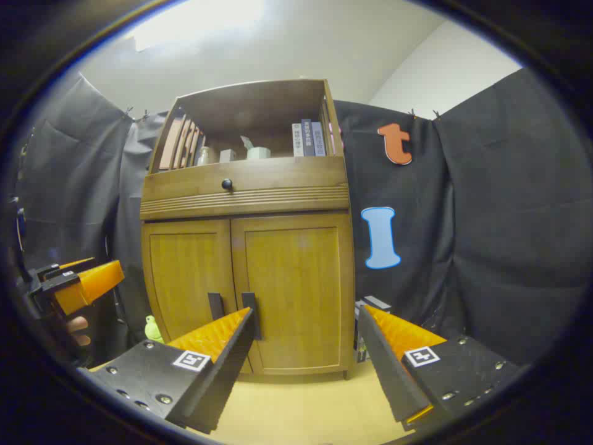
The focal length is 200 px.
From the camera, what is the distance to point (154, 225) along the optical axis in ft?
1.505

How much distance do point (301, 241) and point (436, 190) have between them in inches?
36.30

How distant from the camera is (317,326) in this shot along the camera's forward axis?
44.2 centimetres

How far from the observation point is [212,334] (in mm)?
103

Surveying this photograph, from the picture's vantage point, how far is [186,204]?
464mm

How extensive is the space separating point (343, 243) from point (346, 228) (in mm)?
43

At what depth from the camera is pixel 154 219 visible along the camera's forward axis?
1.494ft

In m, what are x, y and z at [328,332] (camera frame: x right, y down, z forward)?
(0.083, 0.328, 0.440)

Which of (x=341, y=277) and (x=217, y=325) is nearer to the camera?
(x=217, y=325)

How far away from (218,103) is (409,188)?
107.5 cm

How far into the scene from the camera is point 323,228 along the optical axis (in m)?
0.467

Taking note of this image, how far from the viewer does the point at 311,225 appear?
1.530ft

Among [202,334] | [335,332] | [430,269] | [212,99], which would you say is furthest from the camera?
[430,269]

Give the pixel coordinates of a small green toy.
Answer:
[154,329]

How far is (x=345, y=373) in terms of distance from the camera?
450 millimetres

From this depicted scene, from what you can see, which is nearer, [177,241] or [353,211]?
[177,241]

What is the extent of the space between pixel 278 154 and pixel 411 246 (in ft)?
2.824

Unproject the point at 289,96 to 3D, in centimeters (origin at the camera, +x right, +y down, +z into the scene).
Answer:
(-3.6, -59.6, 67.1)
